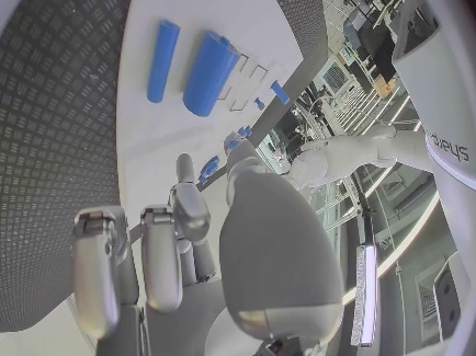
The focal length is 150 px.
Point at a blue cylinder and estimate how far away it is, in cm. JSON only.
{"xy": [215, 59], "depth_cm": 10.0}
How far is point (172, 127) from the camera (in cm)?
17.0
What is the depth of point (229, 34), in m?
0.113
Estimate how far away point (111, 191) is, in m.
0.165
